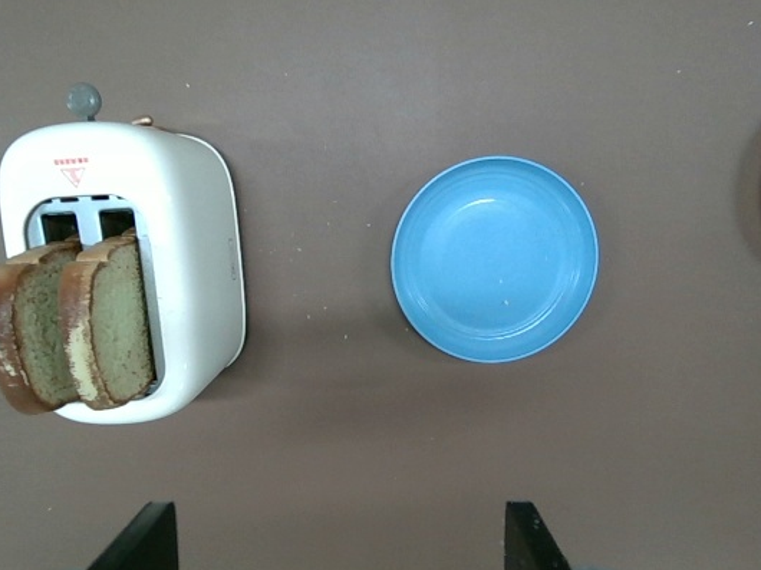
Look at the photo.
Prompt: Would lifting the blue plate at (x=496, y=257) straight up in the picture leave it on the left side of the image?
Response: no

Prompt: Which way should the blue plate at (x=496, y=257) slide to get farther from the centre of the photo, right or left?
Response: right

